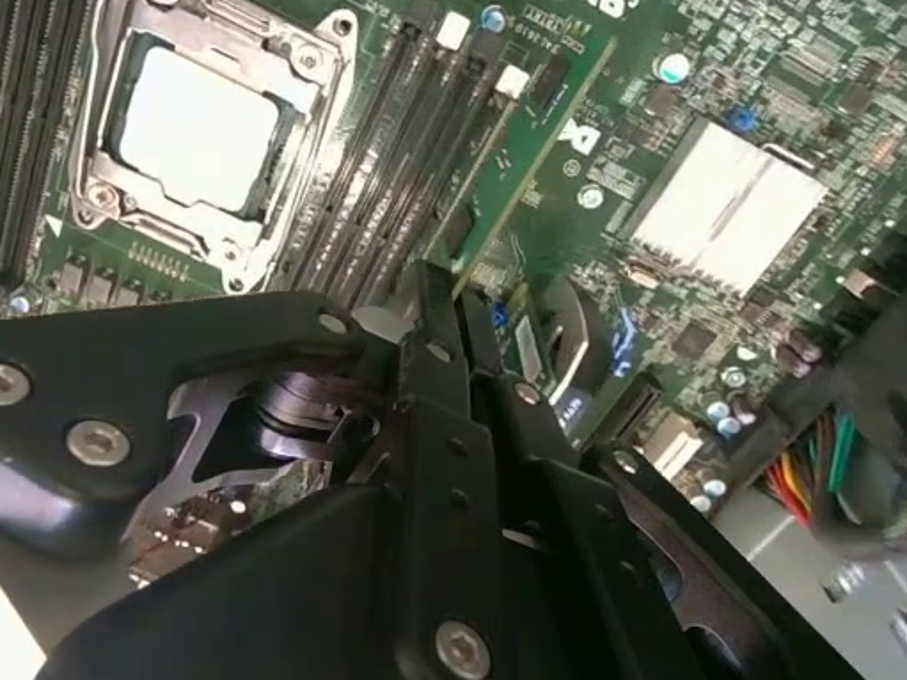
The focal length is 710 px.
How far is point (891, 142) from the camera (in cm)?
21.2
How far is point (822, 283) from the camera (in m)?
0.235
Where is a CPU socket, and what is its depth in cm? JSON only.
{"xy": [217, 100], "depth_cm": 21.3}
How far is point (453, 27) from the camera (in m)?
0.189
